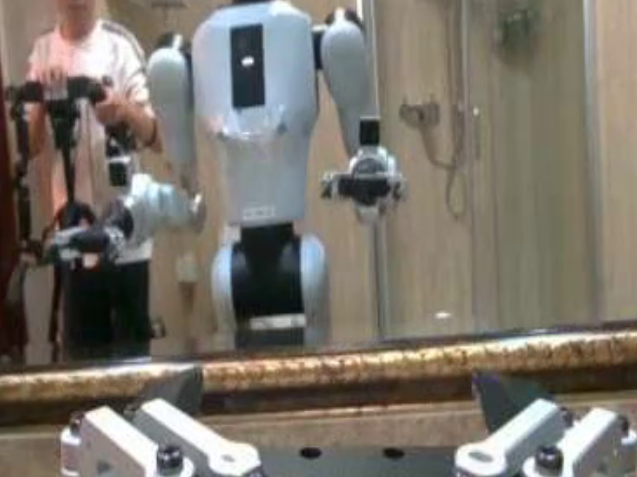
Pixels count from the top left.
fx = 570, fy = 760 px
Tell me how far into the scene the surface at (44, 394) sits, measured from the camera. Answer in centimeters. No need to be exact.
About 58 centimeters.

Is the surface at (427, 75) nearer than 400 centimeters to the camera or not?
Yes.

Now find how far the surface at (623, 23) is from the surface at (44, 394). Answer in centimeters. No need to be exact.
About 196 centimeters.

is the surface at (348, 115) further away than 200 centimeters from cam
No.

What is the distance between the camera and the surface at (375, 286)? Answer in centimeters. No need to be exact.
About 304 centimeters.

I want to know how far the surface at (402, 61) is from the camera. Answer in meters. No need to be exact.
About 2.93 meters.

